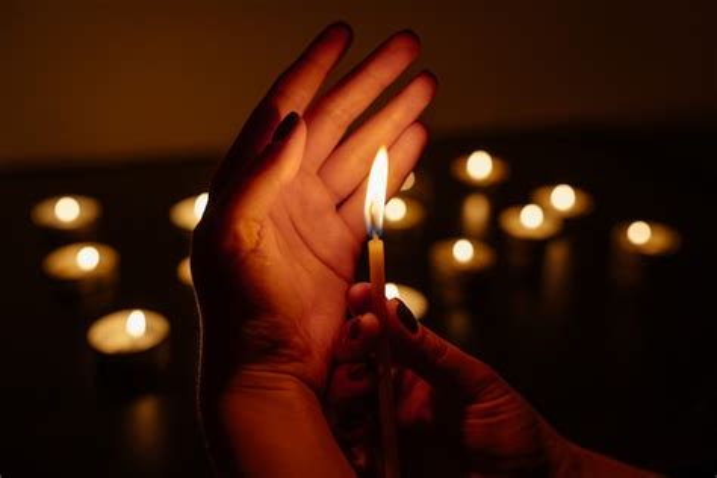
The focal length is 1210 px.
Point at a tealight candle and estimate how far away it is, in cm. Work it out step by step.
Location: (130, 341)
Edge pixels: (88, 338), (167, 344)
Size in pixels = sqrt((167 - 88)**2 + (344 - 338)**2) = 79 px
Actual size ~ 3.8 cm
Distance from the camera = focal length * actual size / size in pixels = 1210 * 3.8 / 79 = 58.2 cm
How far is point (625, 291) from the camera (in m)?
0.657
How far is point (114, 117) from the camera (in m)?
0.763
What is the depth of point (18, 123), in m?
0.749
